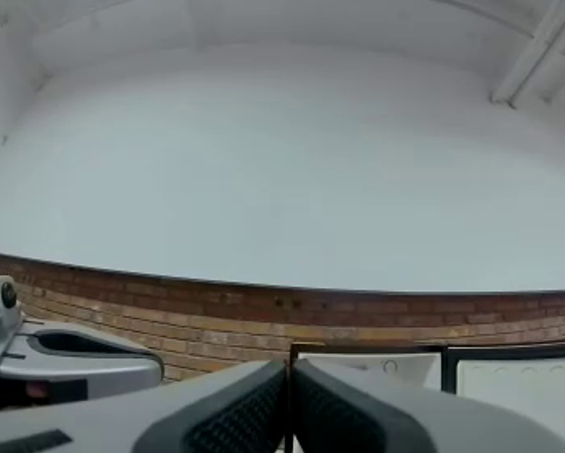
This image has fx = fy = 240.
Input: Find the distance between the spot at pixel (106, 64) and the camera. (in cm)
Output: 160.4
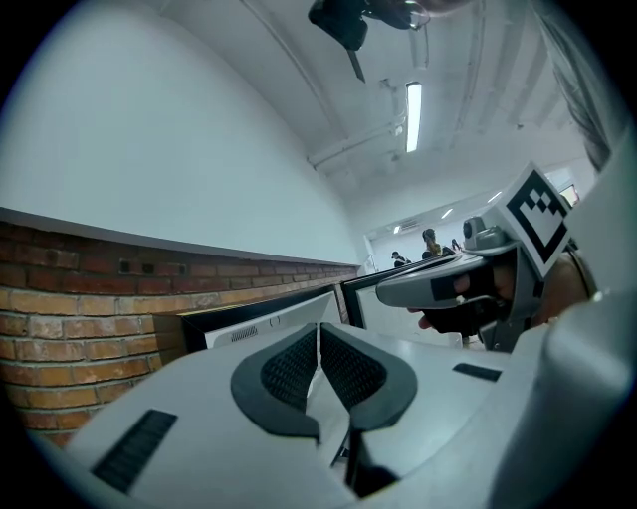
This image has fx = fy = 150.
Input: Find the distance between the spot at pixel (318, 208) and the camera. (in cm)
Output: 154.0
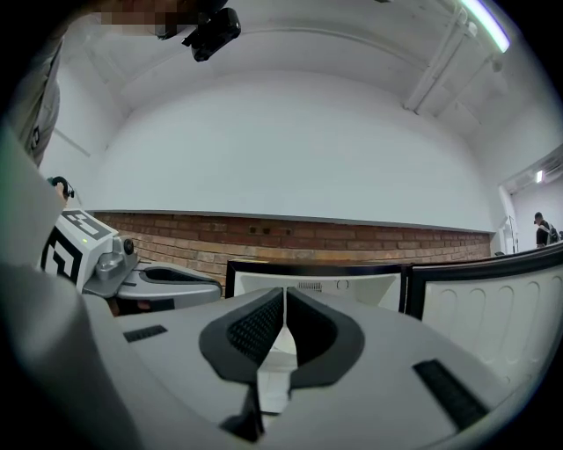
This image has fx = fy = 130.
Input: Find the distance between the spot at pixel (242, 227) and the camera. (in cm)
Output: 70.2
